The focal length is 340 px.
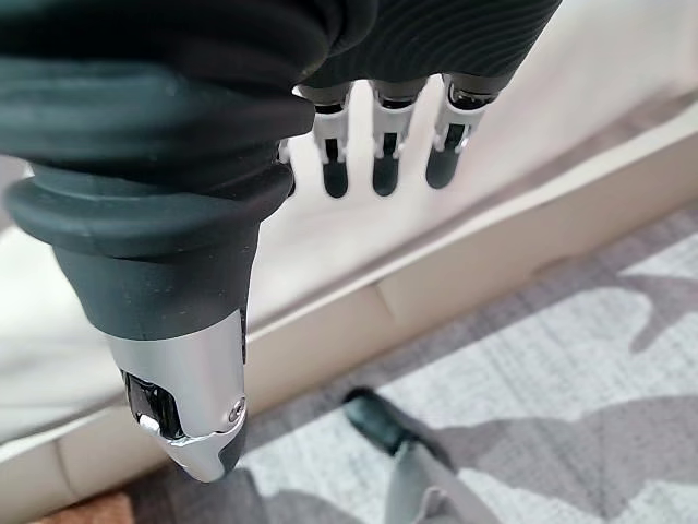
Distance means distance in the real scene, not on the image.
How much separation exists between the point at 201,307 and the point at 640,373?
0.71 m

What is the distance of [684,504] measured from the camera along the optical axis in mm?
473

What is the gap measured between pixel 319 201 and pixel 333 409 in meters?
0.43

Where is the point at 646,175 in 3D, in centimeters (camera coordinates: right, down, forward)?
(36.2, -11.9, 39.6)

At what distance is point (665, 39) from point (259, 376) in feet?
1.69

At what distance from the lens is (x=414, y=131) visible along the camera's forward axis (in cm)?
28.1

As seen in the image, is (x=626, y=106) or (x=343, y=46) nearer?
(x=343, y=46)

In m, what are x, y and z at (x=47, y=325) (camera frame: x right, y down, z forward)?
(-0.242, 0.040, 0.293)

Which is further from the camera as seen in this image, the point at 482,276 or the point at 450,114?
the point at 482,276

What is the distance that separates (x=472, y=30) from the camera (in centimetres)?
8.5

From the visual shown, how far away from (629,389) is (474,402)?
9.17 inches

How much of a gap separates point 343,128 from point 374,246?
0.22 metres

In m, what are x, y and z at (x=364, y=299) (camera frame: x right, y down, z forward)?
(0.038, 0.025, 0.403)

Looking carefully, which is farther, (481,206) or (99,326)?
(481,206)

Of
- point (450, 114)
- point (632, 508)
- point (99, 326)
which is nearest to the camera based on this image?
point (99, 326)

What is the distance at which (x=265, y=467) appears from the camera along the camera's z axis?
0.60m

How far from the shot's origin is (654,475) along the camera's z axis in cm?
49.3

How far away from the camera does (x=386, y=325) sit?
0.40m

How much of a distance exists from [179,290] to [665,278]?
30.77 inches

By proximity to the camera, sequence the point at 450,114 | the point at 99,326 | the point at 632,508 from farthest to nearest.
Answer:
1. the point at 632,508
2. the point at 450,114
3. the point at 99,326

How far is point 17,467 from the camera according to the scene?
0.40 m

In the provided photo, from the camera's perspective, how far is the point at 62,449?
0.41 meters

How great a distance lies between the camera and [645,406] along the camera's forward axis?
523mm
